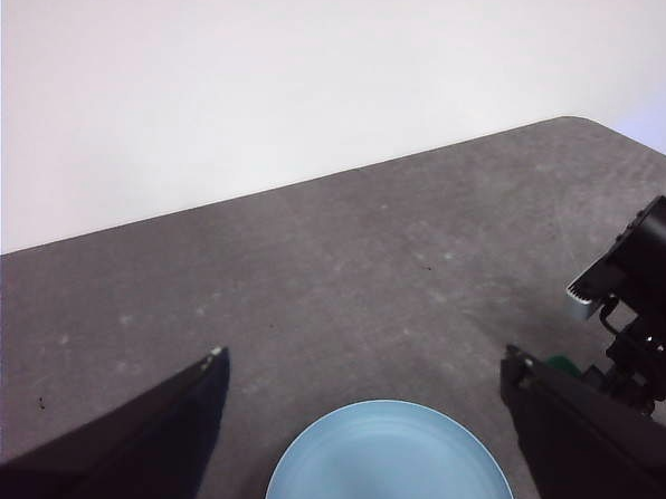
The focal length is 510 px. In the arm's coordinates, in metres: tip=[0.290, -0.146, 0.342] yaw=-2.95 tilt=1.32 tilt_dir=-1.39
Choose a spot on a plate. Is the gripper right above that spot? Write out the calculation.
Plate: pixel (378, 464)
Where the gripper would land: below the image
Gap right in the image ≈ 0.018 m
Gap up in the image ≈ 0.177 m
Image right, in the arm's axes = (cos(yaw), sin(yaw)) = (cos(-2.95), sin(-2.95)) = (-0.982, -0.190)
Image up, in the arm's axes = (-sin(yaw), cos(yaw)) = (0.190, -0.982)
Move = gap right × image right + gap up × image up = 0.018 × (-0.982, -0.190) + 0.177 × (0.190, -0.982) = (0.016, -0.177) m
New position = tip + move = (0.290, -0.146) + (0.016, -0.177) = (0.306, -0.323) m
Length of the move = √(0.016² + (-0.177)²) = 0.178 m
Lined up (within 0.02 m)? 0.178 ≥ 0.02, so no
